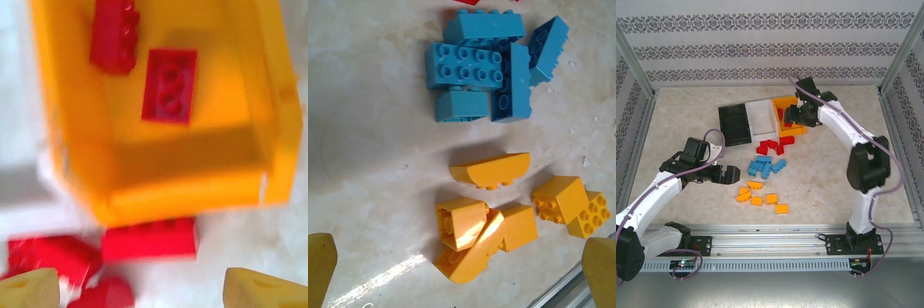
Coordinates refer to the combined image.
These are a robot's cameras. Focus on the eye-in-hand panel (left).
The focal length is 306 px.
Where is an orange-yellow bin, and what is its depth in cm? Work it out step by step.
Position in the image: (263, 95)
Endpoints: (43, 107), (293, 71)
Apparent size = sqrt((293 - 43)^2 + (107 - 71)^2) = 253 px
Physical size: about 12.2 cm
Depth = focal length * physical size / apparent size = 306 * 12.2 / 253 = 14.8 cm
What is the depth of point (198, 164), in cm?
21.8
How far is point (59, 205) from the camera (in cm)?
20.2
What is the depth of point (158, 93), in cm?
20.1
